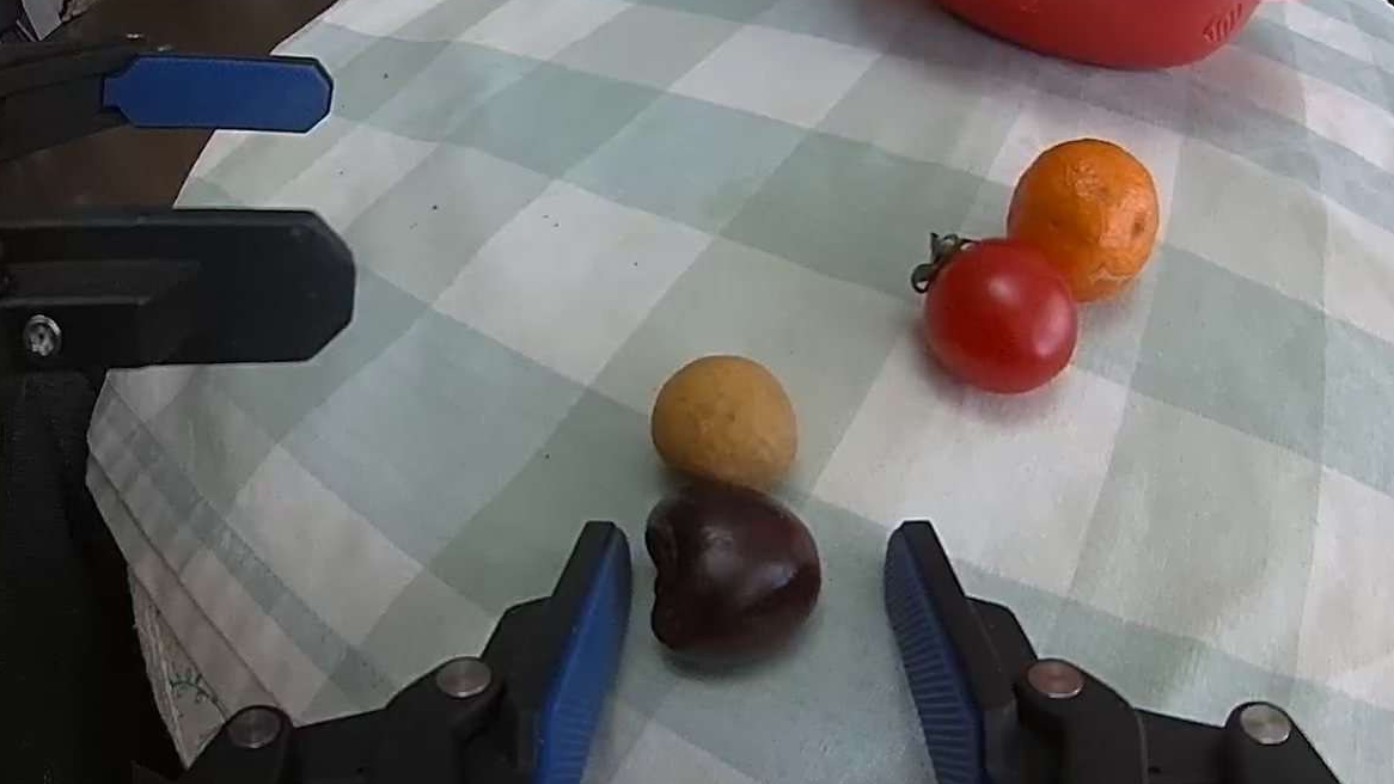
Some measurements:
Seen from the reverse side of a transparent slide of this photo, which side of the tomato @ [1001, 310] is the small yellow fruit @ [722, 412] on: left or right?
[1] left [2] right
[2] right
Scanning this image right to left, as in Arabic, would you reach the tomato @ [1001, 310] after or before the centre?
[1] after [2] before
[2] before
If y increases upward from the bottom of the image, is the y of the dark purple fruit @ [735, 558] minus the y of the small yellow fruit @ [722, 412] negative or positive?
[1] positive [2] negative
[2] negative
